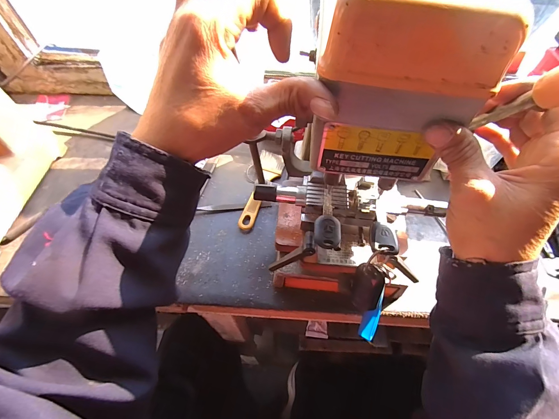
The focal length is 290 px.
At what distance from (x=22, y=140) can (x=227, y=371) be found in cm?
48.4

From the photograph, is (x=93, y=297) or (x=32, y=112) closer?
(x=93, y=297)

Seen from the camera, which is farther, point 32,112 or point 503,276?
point 32,112

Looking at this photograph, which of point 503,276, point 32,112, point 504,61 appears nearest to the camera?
point 504,61

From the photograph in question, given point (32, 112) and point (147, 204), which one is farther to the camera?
point (32, 112)

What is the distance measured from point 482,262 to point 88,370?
0.964ft

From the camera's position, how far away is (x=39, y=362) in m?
0.208

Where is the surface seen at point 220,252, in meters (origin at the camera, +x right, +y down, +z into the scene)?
(-0.075, 0.056, 0.376)

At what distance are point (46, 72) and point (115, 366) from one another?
0.541m

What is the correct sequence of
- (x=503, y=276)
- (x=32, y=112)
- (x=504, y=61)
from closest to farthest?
(x=504, y=61)
(x=503, y=276)
(x=32, y=112)

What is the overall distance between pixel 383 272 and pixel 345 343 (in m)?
0.351

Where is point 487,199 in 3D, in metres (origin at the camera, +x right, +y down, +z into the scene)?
(0.131, -0.006, 0.179)

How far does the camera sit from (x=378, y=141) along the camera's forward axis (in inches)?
8.70

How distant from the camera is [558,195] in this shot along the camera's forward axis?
0.164m

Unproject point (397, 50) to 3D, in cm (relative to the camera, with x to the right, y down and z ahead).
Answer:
(6.6, -8.7, 16.2)

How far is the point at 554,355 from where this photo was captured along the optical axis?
18.1 cm

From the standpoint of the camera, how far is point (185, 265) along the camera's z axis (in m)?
0.365

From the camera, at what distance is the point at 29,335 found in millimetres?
202

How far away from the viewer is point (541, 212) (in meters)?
0.169

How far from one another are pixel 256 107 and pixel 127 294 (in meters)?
0.155

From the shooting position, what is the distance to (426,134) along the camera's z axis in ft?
0.644

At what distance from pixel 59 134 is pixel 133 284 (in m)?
0.387

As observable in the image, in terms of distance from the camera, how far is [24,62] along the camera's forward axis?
0.516 meters
